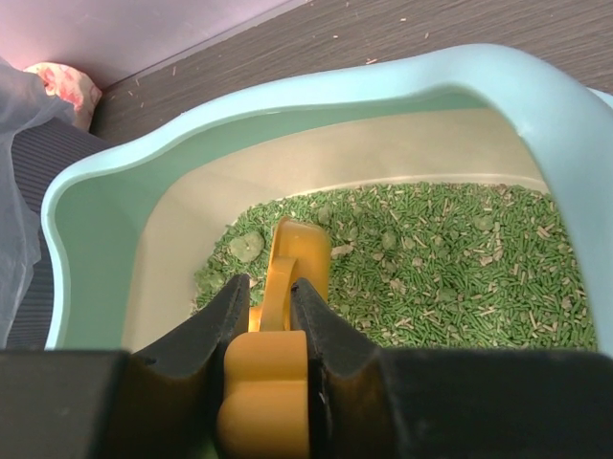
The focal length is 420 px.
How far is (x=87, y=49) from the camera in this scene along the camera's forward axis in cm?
50.1

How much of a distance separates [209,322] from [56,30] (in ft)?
1.730

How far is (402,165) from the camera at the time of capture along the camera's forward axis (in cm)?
27.2

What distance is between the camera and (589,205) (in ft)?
0.337

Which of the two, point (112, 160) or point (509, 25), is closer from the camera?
point (112, 160)

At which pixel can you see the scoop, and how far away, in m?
(263, 382), 0.080 m

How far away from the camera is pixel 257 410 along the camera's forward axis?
0.075m

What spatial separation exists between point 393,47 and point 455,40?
0.154 feet

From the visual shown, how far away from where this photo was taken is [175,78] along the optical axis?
473 mm

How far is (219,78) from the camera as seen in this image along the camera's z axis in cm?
43.1

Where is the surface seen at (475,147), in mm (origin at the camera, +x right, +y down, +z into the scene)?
(92, -45, 233)

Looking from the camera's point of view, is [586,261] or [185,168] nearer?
[586,261]

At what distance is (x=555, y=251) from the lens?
234 mm

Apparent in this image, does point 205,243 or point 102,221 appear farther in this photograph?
point 205,243

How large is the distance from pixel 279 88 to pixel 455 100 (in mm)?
71

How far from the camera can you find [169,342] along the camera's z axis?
8.3 centimetres

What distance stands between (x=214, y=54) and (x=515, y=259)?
36.3 centimetres

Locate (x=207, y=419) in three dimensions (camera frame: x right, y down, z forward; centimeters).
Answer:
(-1.8, 3.5, 7.5)
